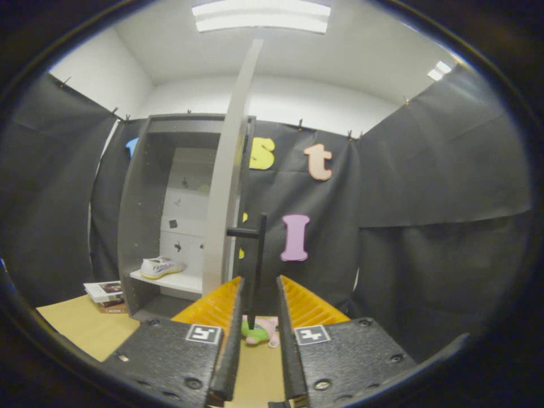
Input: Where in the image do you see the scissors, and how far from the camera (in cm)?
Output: not visible
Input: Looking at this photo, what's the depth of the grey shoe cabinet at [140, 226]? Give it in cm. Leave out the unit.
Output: 54.0
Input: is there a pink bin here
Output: no
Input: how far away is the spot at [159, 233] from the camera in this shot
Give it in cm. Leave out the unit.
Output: 68.1
